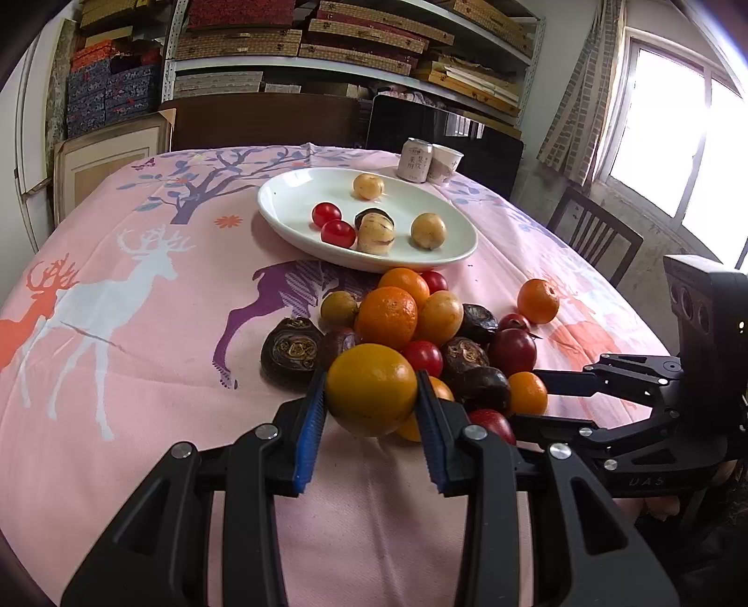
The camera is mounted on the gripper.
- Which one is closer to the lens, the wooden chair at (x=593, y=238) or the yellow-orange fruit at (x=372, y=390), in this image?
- The yellow-orange fruit.
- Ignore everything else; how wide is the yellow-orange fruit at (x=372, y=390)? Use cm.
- 3.5 cm.
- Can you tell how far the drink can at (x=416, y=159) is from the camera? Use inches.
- 20.9 in.
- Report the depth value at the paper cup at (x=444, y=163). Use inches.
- 21.5 in.
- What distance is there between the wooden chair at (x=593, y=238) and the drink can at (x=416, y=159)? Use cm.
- 74.1 cm.
